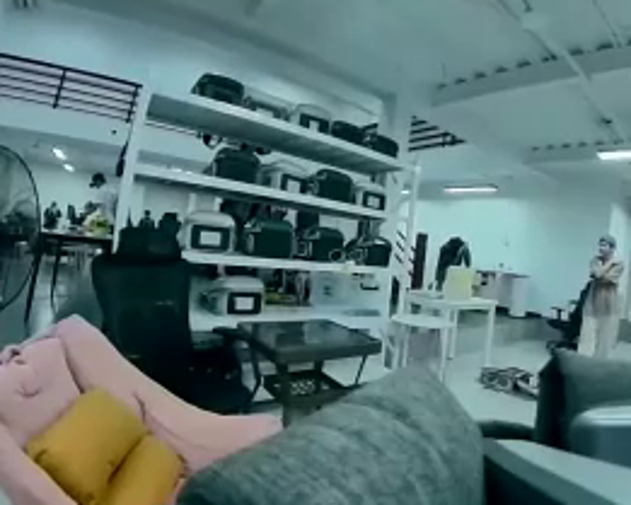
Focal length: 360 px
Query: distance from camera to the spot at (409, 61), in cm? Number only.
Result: 312.3
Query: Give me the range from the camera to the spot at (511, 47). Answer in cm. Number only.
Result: 240.5
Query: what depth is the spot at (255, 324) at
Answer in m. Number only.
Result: 2.223
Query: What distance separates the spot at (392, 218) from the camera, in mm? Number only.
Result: 2868
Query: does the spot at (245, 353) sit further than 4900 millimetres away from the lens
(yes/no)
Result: No
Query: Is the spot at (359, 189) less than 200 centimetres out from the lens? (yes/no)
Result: No
